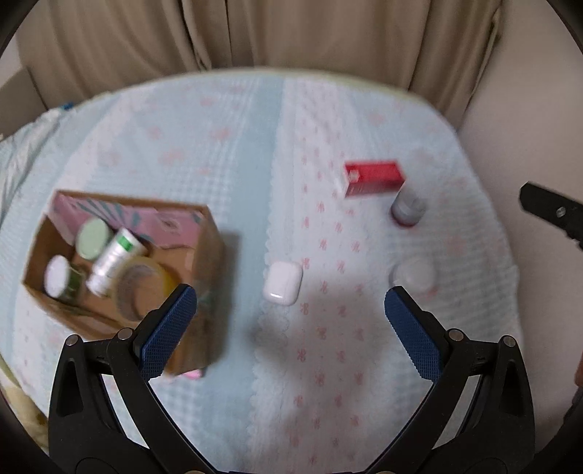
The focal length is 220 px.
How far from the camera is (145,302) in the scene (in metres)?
0.227

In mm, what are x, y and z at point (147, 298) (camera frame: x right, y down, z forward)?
(-182, 90, 230)

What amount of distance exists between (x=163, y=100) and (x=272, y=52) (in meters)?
0.362

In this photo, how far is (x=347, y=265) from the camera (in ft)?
0.832

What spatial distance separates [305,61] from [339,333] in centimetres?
71.1

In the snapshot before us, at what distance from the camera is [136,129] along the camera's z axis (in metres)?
0.419

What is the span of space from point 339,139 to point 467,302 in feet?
1.166

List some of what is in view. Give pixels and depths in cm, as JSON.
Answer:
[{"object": "cardboard box", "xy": [204, 255], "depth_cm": 20.8}, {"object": "white case", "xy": [282, 283], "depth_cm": 23.3}]

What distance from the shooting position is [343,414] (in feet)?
0.539

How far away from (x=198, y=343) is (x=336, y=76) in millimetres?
712

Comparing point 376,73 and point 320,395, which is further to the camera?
point 376,73

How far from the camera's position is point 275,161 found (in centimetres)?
35.7

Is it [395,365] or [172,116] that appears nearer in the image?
[395,365]

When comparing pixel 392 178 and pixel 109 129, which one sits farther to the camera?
pixel 109 129

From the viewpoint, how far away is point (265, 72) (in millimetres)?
549

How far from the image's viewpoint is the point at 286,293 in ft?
0.748

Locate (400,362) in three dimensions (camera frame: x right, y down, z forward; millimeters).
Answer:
(121, 151, 193)

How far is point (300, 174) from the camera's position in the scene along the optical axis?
34.4 centimetres
